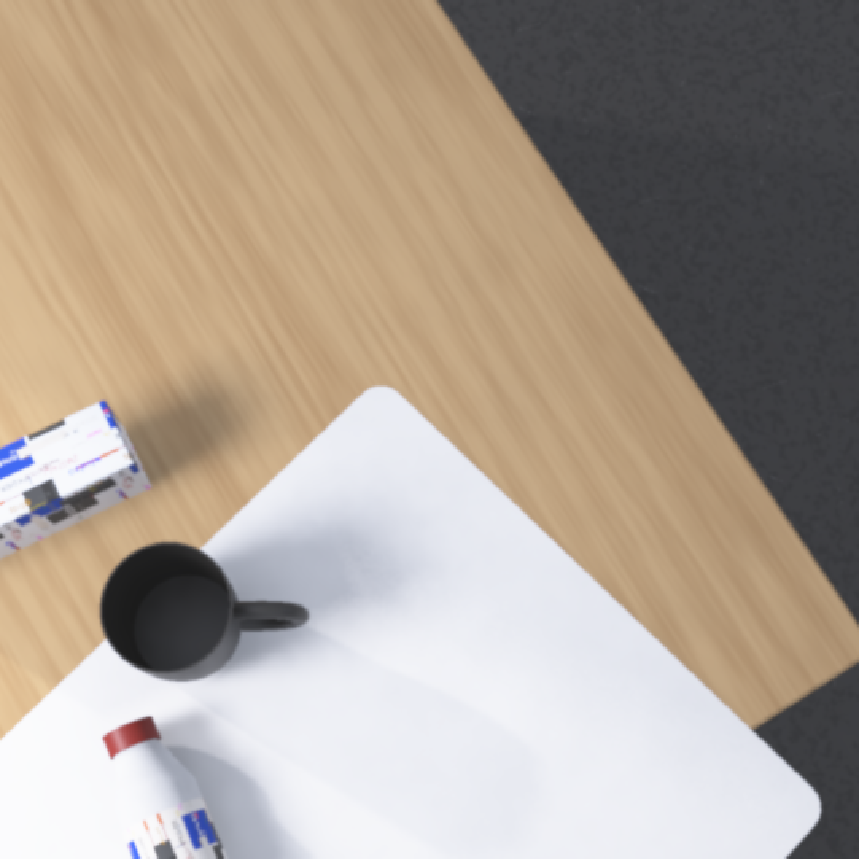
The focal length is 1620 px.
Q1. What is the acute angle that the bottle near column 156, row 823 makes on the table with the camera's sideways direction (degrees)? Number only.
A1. 66

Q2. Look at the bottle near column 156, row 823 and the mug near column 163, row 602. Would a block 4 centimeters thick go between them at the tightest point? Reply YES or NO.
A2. NO

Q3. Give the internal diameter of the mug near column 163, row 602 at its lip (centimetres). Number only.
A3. 7

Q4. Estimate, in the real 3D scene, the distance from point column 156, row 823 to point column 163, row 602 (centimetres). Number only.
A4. 13

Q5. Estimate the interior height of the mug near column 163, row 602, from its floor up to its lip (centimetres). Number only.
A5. 8

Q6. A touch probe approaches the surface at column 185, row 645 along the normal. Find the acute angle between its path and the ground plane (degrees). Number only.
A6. 90

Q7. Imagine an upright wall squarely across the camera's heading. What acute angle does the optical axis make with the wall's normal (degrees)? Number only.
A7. 75

